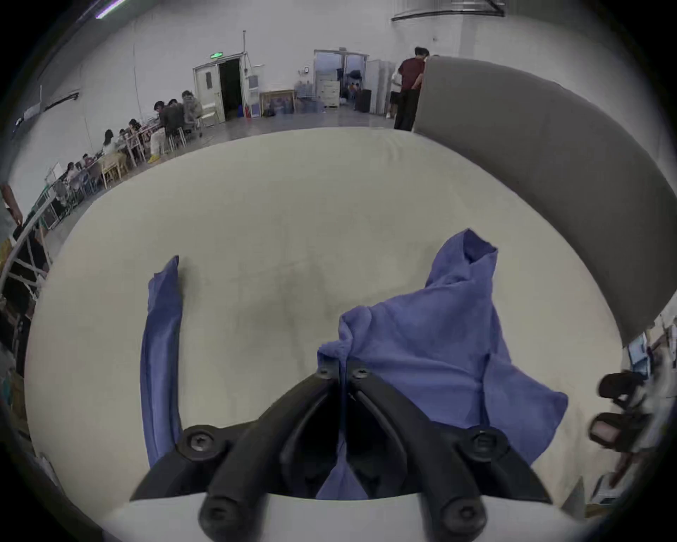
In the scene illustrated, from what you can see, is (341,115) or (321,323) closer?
(321,323)

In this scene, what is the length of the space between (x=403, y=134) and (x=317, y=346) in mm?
1196

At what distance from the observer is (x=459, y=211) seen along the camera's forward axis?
1.415ft

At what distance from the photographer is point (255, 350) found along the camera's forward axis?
0.691ft

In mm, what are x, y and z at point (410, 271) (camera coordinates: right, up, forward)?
(111, 0, 299)

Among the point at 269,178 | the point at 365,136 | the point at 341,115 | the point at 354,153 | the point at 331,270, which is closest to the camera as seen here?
the point at 331,270

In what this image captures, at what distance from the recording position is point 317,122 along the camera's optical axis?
3506 mm

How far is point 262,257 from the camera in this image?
0.301 meters

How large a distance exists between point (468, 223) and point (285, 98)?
6.177m

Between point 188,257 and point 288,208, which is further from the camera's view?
point 288,208

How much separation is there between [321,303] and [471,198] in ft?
1.787

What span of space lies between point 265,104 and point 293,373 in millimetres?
6424

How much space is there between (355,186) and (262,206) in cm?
22.3

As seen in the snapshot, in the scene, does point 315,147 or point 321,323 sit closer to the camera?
point 321,323

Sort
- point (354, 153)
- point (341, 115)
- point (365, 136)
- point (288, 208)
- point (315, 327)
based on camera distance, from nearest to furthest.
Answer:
point (315, 327) < point (288, 208) < point (354, 153) < point (365, 136) < point (341, 115)

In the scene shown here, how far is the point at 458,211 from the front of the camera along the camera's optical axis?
0.429 meters

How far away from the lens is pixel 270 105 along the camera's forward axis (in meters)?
4.108

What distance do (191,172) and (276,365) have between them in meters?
0.757

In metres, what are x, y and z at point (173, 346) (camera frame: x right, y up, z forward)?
(-0.216, -0.098, 0.194)

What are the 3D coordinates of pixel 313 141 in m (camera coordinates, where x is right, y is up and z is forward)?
(-0.105, 0.540, 0.717)

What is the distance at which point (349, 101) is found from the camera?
17.775ft

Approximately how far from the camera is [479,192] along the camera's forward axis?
1.737ft

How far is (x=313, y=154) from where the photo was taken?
602 mm
